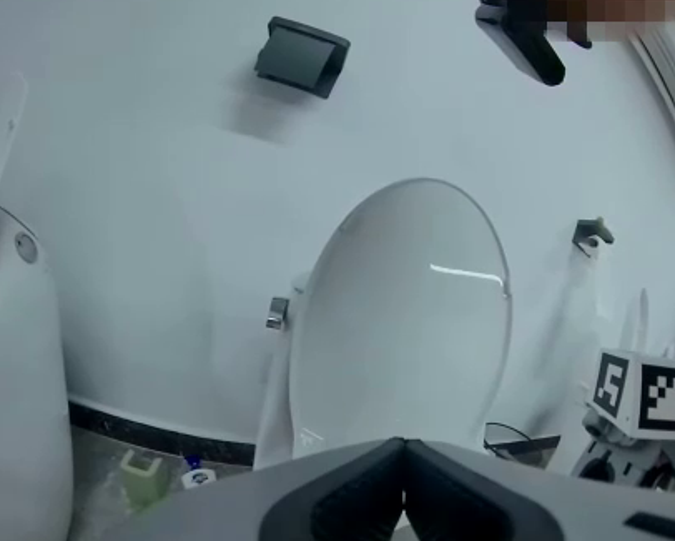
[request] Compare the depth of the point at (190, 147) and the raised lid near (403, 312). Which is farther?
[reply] The point at (190, 147).
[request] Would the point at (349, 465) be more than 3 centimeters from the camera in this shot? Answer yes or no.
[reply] Yes.
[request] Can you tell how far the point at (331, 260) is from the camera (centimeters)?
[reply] Around 31.6 centimeters.
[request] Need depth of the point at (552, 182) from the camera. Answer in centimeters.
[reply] Around 66.6 centimeters.
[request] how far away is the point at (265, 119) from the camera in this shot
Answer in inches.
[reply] Around 21.5 inches.
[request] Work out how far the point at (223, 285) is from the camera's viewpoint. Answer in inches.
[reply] Around 22.4 inches.
